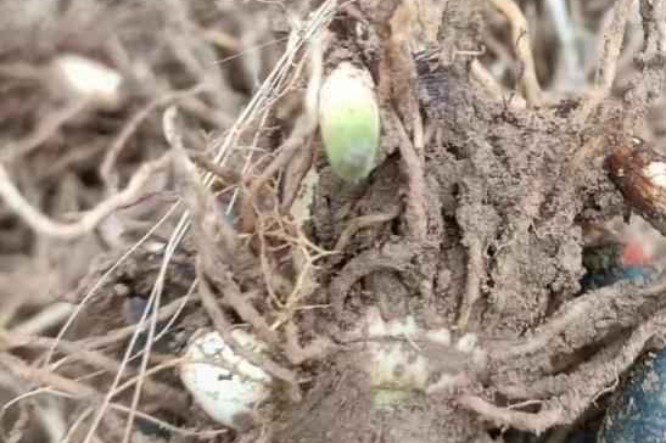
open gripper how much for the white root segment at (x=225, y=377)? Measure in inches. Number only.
0.5

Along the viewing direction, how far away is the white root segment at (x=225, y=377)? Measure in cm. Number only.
22.2

